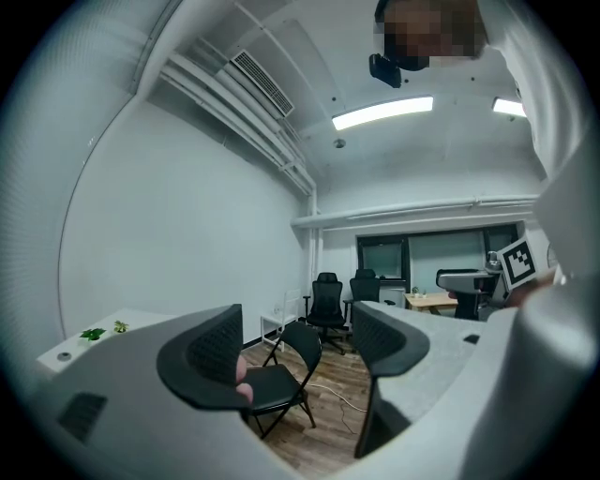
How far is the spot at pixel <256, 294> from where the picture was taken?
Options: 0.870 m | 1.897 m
1.897 m
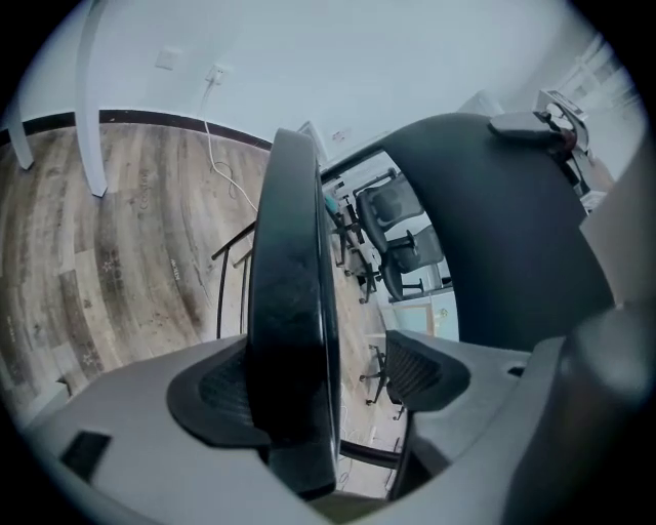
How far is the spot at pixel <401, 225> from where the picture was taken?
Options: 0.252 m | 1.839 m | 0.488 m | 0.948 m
1.839 m
